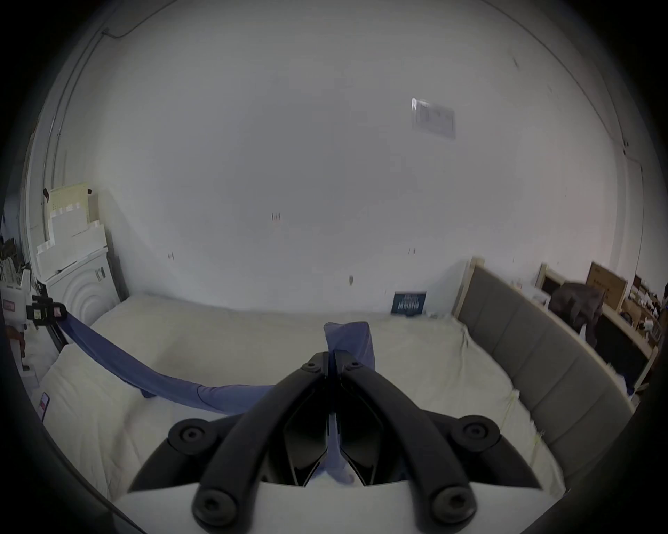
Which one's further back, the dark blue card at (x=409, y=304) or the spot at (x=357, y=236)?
dark blue card at (x=409, y=304)

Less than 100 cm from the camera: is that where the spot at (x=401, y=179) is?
Yes

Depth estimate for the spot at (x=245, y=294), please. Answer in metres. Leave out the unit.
0.908

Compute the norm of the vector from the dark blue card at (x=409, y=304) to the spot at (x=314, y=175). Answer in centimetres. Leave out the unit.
78.2

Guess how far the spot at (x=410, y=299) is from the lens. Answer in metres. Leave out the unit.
0.977

